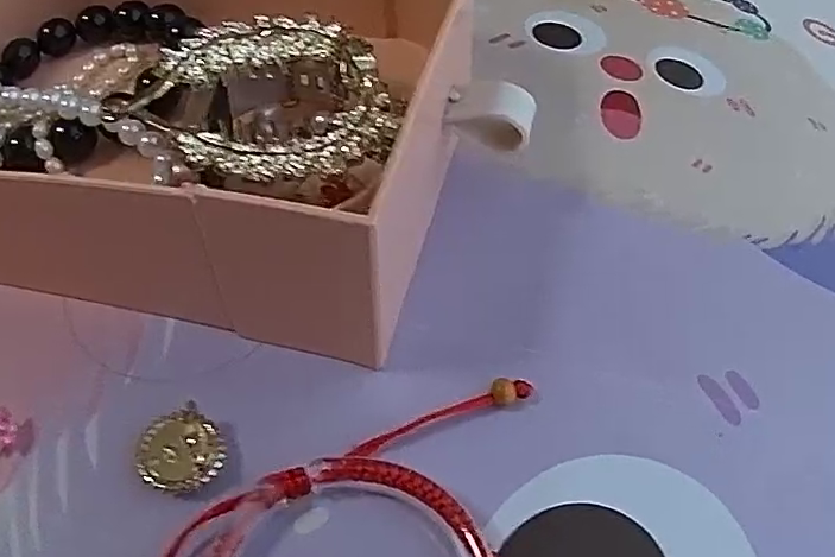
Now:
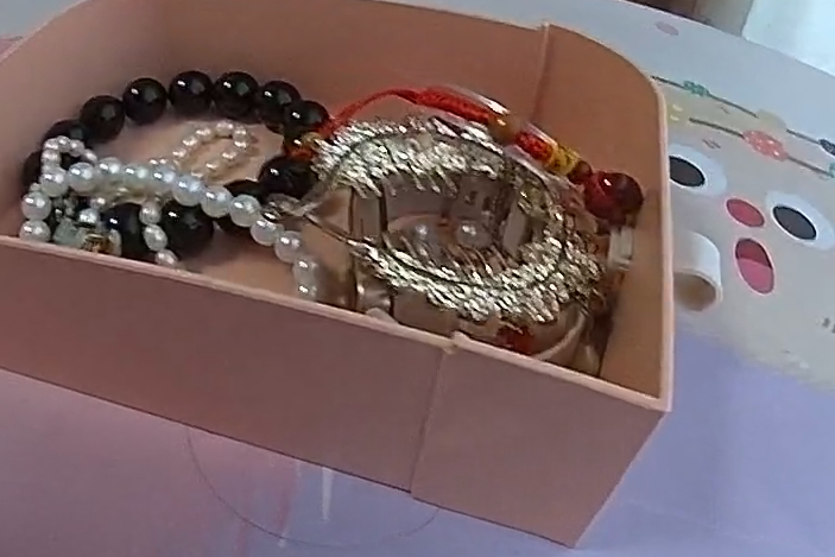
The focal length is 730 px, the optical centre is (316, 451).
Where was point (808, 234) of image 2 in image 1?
[693, 84]
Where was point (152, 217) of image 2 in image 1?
[41, 133]
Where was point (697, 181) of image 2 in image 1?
[572, 42]
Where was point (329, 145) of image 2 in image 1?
[174, 52]
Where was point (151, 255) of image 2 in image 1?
[41, 165]
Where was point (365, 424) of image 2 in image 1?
[175, 274]
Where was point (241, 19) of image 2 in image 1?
out of view
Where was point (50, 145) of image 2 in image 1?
out of view
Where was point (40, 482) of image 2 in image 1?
out of view
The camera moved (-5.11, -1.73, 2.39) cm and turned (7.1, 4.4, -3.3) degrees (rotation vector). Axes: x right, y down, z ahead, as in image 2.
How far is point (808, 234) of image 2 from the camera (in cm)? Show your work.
In image 1: (693, 84)
Lens distortion: too large to triangulate
Depth by eye ~ 20.2 cm
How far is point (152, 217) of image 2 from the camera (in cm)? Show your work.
In image 1: (41, 133)
Lens distortion: too large to triangulate
Depth by eye ~ 17.1 cm
